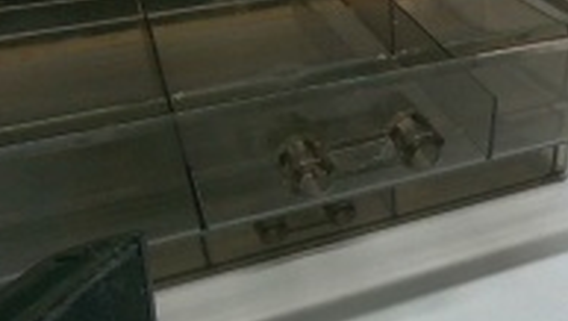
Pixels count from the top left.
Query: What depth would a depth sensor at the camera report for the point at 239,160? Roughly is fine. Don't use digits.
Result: Six inches
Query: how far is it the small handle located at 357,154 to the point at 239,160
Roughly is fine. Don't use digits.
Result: One inch
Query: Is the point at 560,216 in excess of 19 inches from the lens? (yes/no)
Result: No
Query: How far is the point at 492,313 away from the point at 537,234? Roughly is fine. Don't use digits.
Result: Two inches
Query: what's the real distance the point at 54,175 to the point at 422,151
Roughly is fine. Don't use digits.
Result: Three inches
